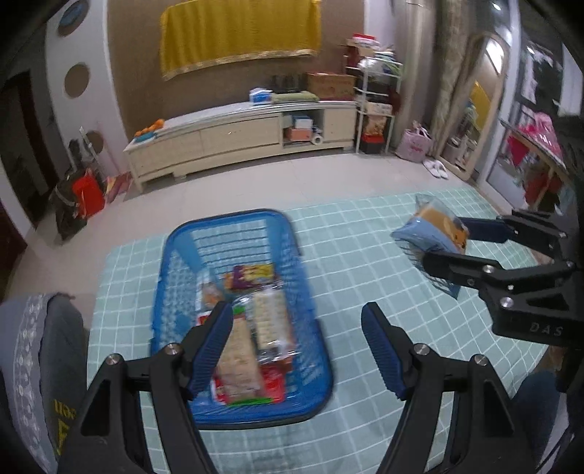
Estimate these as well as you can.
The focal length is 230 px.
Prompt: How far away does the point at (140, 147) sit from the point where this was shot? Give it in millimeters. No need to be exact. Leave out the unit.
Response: 1141

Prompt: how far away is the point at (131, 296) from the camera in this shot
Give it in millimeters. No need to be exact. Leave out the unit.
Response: 352

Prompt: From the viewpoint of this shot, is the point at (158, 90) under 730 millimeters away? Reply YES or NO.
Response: NO.

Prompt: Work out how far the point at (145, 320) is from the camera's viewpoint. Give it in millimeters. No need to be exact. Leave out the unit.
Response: 322

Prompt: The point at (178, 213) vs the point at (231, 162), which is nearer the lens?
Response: point at (178, 213)

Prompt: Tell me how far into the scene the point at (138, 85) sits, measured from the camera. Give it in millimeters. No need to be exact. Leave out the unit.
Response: 1043

